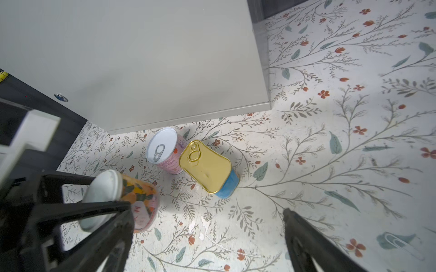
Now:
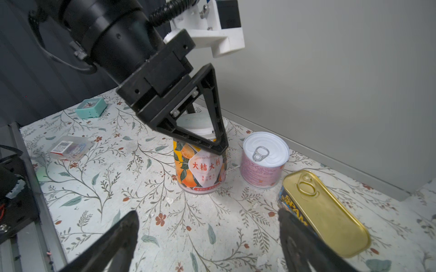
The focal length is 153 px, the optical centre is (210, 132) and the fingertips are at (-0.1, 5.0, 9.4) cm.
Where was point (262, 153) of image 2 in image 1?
[159, 151]
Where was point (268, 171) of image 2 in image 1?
[169, 161]
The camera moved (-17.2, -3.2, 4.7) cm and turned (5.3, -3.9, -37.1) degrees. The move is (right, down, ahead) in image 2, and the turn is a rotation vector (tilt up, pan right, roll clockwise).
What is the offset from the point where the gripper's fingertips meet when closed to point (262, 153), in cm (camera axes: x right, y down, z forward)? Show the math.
Match in image 1: (159, 151)
Lens distortion: small
Corrected for the turn = (159, 151) rotated by (-5.3, 3.9, 37.1) degrees = (164, 133)
Parallax in x = 164 - 262 = -98 px
Pixels from centre = 164 - 210 = -46 px
Depth = (focal length * move right - pixels from centre * move ahead) / parallax = (153 * (-17.2) - (-46) * 4.7) / (-98) = (-2631.6 - (-216.2)) / (-98) = -2415.4 / (-98) = 24.6 cm
Right of the camera ≈ 8.4 cm
Down from the camera ≈ 3.2 cm
Offset = (right, down, depth) - fingertips = (8.4, 3.2, 24.6) - (-0.1, 5.0, 9.4) = (8.5, -1.8, 15.2) cm
If I closed now, would that point be between the fingertips? no
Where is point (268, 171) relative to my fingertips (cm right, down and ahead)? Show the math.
Match in image 1: (169, 161)
Lens distortion: small
Corrected for the turn = (169, 161) rotated by (-5.3, 3.9, 37.1) degrees = (165, 147)
Parallax in x = 165 - 268 = -103 px
Pixels from centre = 165 - 210 = -45 px
Depth = (focal length * move right - pixels from centre * move ahead) / parallax = (153 * (-17.2) - (-45) * 4.7) / (-103) = (-2631.6 - (-211.5)) / (-103) = -2420.1 / (-103) = 23.5 cm
Right of the camera ≈ 9.1 cm
Down from the camera ≈ 5.7 cm
Offset = (right, down, depth) - fingertips = (9.1, 5.7, 23.5) - (-0.1, 5.0, 9.4) = (9.2, 0.7, 14.1) cm
If I closed now, would that point be between the fingertips? no
